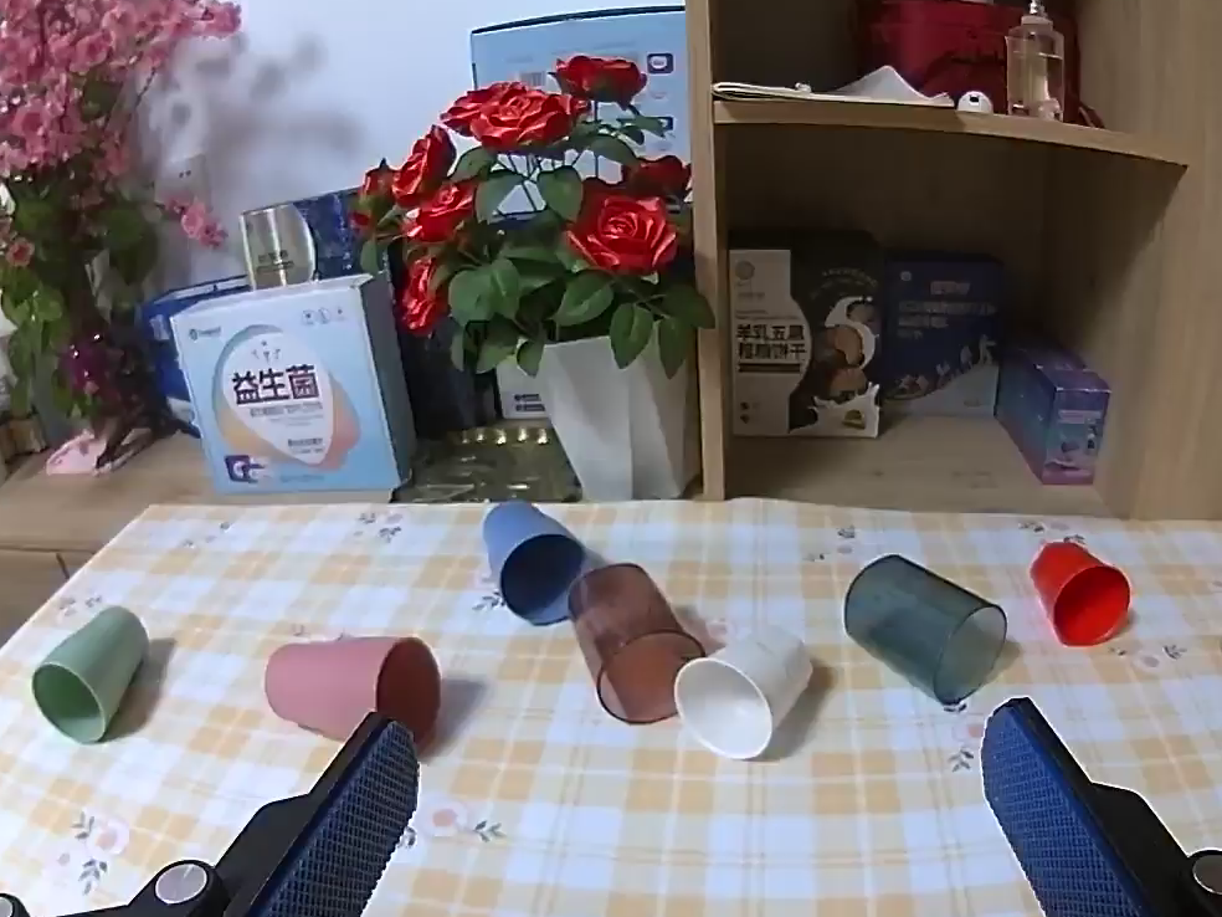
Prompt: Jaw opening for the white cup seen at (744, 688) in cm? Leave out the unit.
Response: 5.9

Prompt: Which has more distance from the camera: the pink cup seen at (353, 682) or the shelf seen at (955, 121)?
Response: shelf

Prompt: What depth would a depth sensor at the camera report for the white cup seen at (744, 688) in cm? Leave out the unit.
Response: 43.8

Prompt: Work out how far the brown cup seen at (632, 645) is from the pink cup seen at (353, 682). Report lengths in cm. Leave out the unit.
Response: 16.6

